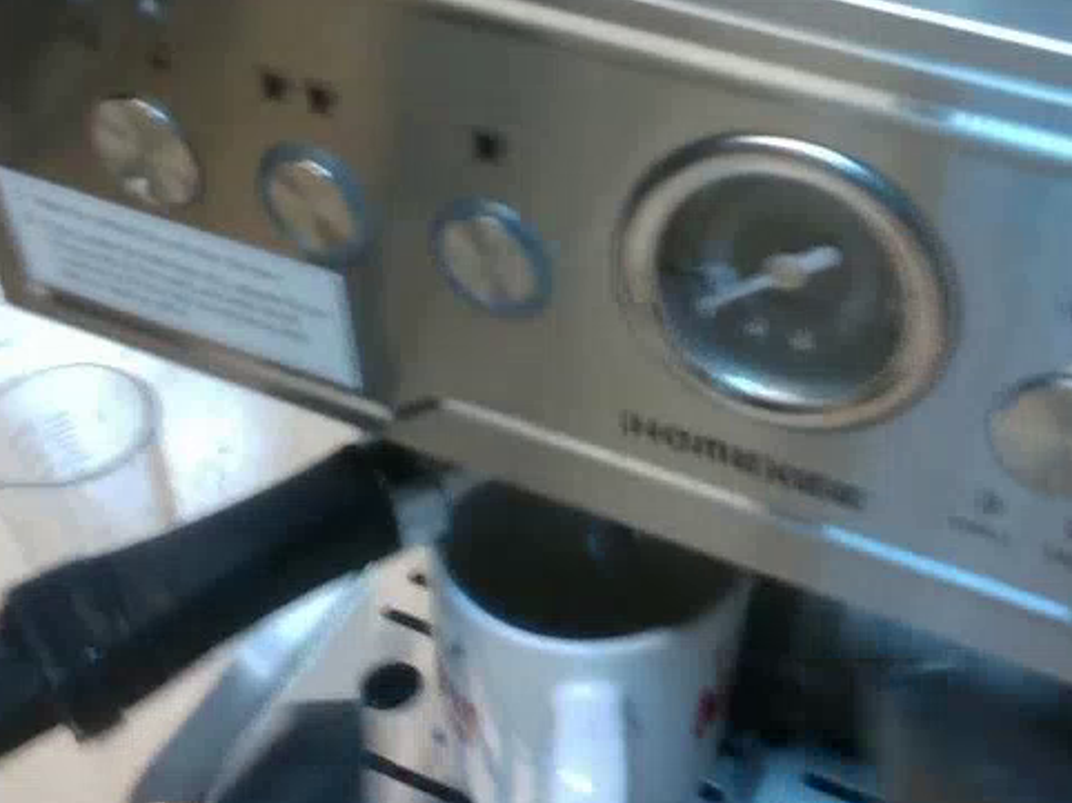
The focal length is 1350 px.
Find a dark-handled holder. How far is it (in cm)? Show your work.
Position in the image: (170, 579)
Opposite edges: (112, 551), (168, 682)
Size in pixels = sqrt((168 - 112)^2 + (682 - 551)^2) = 142 px
Real size: about 2.7 cm
Depth = focal length * real size / size in pixels = 1350 * 2.7 / 142 = 25.7 cm
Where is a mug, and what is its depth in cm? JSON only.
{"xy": [492, 735], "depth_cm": 33.7}
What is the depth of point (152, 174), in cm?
21.9
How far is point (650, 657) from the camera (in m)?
0.308
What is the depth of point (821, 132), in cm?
16.5
